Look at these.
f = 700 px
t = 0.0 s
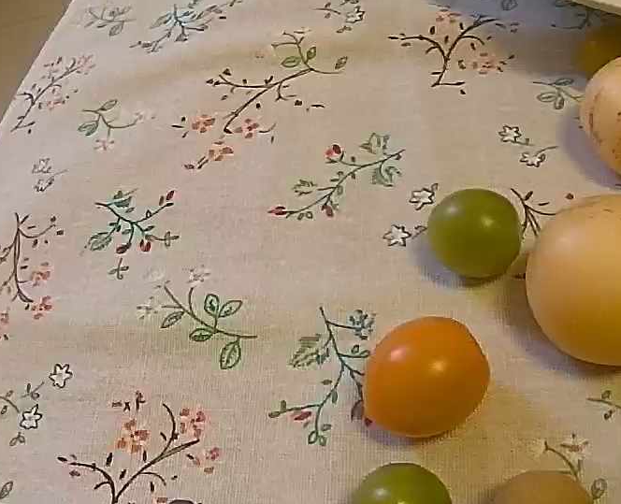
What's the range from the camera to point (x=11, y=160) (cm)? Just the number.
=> 30.6
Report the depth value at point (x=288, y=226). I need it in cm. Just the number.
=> 24.9
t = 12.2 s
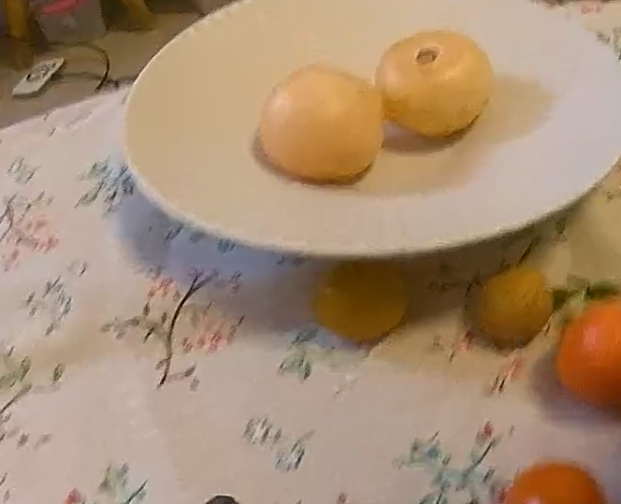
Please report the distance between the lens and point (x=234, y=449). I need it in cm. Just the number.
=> 21.8
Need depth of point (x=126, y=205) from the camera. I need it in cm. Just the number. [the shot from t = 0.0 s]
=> 27.2
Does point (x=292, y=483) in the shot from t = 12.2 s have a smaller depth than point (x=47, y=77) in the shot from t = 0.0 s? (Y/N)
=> Y.
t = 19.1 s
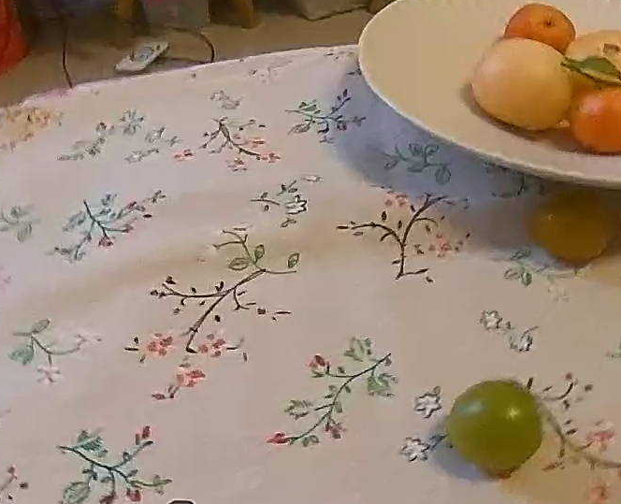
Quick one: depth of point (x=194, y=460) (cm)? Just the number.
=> 22.1
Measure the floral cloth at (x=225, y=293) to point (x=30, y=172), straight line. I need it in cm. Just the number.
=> 15.4
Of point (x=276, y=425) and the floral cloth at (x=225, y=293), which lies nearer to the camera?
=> point (x=276, y=425)
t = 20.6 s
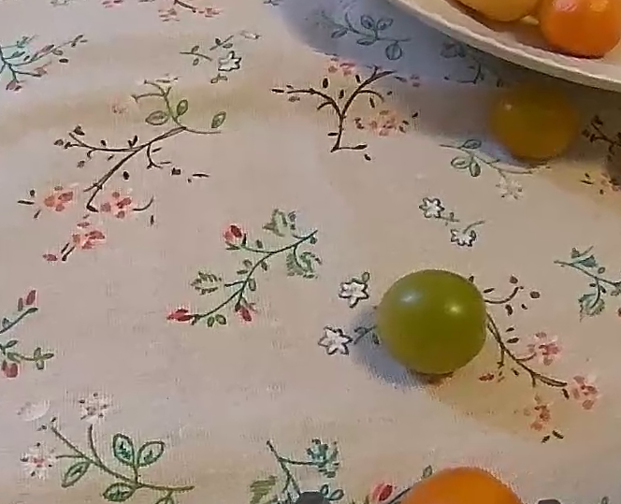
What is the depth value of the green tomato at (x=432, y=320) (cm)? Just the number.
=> 17.9
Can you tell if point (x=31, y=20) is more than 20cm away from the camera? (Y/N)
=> Y.
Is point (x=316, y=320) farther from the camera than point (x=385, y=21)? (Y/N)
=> N.
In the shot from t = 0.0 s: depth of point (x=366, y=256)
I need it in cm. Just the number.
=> 23.4
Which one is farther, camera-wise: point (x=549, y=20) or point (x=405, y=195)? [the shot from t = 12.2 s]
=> point (x=549, y=20)
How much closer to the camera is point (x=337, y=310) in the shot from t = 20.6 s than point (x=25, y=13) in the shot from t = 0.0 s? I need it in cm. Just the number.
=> 90.4
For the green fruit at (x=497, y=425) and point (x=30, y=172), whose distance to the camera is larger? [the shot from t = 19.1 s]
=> point (x=30, y=172)
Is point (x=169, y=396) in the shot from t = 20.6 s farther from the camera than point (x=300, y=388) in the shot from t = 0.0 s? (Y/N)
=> N.
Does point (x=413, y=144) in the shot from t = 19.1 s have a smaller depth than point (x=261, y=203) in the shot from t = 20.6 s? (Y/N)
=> N.
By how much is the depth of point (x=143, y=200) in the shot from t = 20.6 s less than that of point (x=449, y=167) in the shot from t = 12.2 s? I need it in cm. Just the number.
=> 6.4
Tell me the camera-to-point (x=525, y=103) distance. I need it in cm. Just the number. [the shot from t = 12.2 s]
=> 29.4
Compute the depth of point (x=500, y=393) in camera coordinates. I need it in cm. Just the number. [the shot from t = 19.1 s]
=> 20.4
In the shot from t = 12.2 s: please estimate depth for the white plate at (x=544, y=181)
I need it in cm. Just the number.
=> 24.1
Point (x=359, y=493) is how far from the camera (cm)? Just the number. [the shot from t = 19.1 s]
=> 20.7
